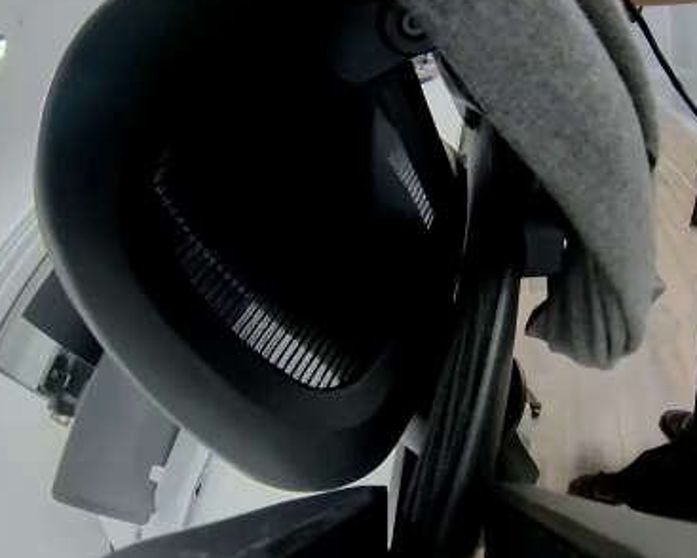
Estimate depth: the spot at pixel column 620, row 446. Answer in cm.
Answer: 56.5 cm
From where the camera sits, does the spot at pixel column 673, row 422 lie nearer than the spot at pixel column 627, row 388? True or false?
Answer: true
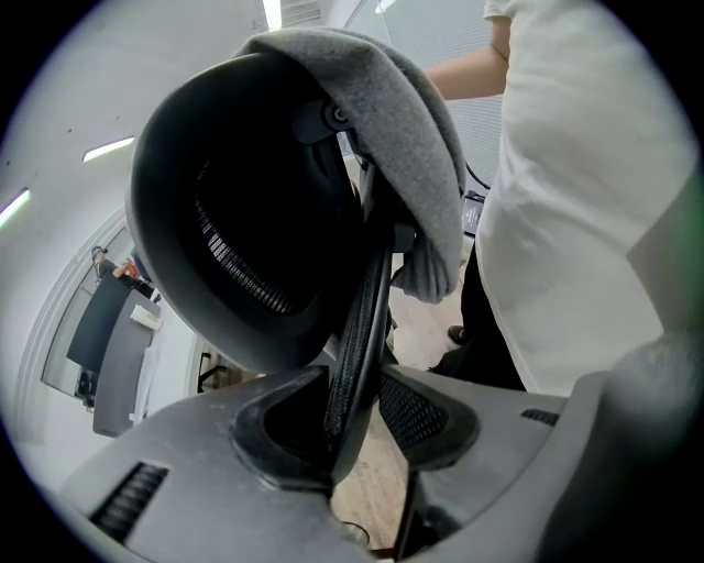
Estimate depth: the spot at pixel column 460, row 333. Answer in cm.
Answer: 95.9 cm
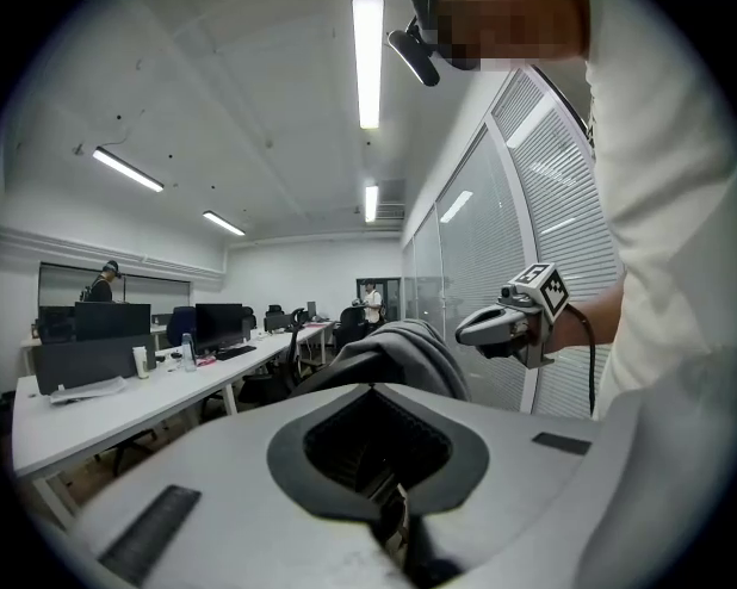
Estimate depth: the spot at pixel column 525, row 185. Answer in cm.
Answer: 70.1 cm
